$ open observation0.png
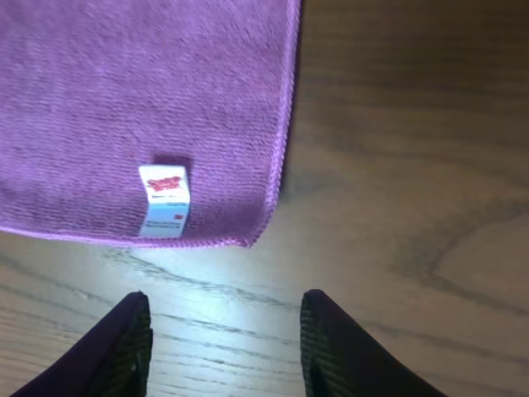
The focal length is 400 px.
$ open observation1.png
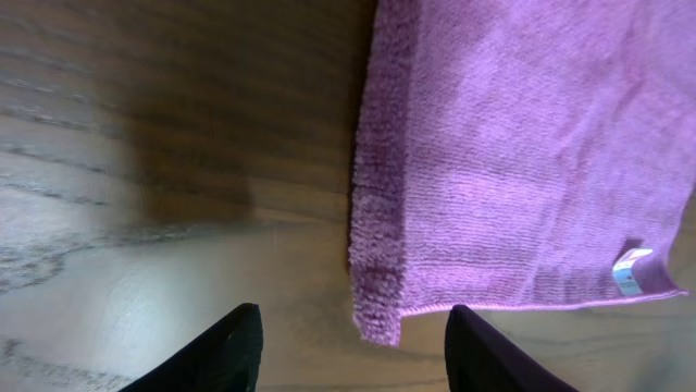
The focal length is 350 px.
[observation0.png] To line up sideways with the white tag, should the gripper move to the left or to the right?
left
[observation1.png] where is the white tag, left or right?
right
